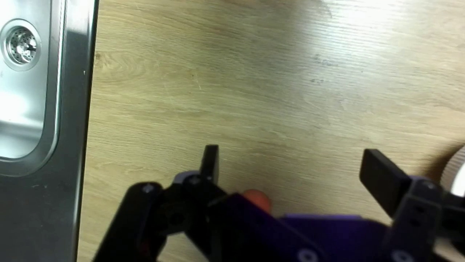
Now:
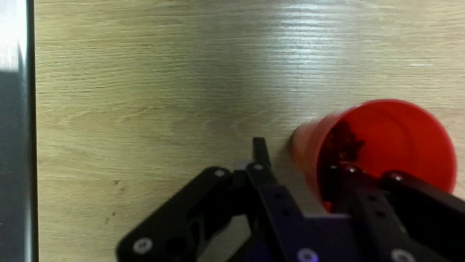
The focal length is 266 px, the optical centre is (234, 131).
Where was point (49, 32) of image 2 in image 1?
[97, 114]
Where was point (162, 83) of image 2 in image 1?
[152, 156]
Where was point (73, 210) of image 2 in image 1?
[98, 213]
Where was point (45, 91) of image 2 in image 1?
[91, 146]
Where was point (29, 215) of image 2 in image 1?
[76, 209]
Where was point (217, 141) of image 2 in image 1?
hidden
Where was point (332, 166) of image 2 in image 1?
on the gripper
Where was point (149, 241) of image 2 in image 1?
on the gripper
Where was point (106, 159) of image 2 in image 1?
[118, 190]
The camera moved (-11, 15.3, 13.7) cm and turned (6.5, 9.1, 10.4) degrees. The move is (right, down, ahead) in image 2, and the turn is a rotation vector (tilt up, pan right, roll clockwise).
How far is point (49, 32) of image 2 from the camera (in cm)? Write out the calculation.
Match in image 1: (97, 114)
Lens distortion: small
With the camera's turn undone = (97, 114) rotated by (-6.5, -9.1, -10.4) degrees = (40, 176)
Parallax in y = 176 - 32 = 144 px
Pixels from centre = 176 - 131 = 45 px
Depth = (focal length × move down - pixels from centre × move ahead) / parallax = (266 × 15.3 - 45 × 13.7) / 144 = (4069.8 - 616.5) / 144 = 3453.3 / 144 = 24.0 cm
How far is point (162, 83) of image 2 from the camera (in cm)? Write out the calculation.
Match in image 1: (152, 156)
Lens distortion: small
With the camera's turn undone = (152, 156) rotated by (-6.5, -9.1, -10.4) degrees = (110, 209)
Parallax in y = 209 - 83 = 126 px
Pixels from centre = 209 - 131 = 78 px
Depth = (focal length × move down - pixels from centre × move ahead) / parallax = (266 × 15.3 - 78 × 13.7) / 126 = (4069.8 - 1068.6) / 126 = 3001.2 / 126 = 23.8 cm
